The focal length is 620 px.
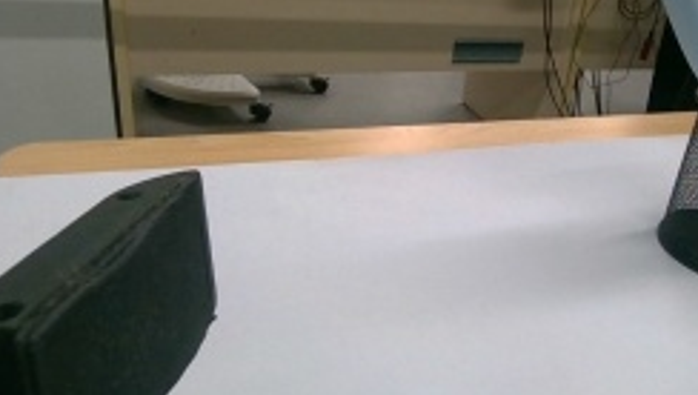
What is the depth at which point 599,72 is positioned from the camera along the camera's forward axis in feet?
5.754

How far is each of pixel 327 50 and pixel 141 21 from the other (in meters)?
0.415

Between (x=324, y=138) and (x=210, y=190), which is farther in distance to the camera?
(x=324, y=138)

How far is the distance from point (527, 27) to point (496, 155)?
4.194ft

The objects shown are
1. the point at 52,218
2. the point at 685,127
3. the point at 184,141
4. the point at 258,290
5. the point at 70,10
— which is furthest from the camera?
the point at 70,10

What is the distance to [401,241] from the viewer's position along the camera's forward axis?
0.362m

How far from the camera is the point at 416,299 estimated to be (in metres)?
0.316

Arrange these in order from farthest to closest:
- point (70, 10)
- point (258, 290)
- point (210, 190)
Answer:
point (70, 10) > point (210, 190) > point (258, 290)

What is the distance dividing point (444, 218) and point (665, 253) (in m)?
0.138

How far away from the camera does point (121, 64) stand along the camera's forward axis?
1.389 meters

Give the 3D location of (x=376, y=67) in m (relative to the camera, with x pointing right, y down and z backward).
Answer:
(0.072, -0.333, -1.580)

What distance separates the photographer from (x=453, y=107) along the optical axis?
7.512 feet

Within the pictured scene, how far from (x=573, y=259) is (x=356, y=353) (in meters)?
0.151

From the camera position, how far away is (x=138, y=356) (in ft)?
0.255

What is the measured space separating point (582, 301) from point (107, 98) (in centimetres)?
128.7

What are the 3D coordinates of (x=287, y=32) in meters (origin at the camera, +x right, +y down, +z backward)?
(-0.141, -0.388, -1.478)

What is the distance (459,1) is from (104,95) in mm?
851

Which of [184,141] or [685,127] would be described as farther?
[685,127]

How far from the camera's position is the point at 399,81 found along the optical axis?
2.492 meters

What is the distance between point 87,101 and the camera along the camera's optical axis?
1.398m

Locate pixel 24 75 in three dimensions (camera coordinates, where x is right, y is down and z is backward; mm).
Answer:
(-646, -248, -1341)

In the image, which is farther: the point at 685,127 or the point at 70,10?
the point at 70,10

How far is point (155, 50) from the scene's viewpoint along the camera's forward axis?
1423 mm
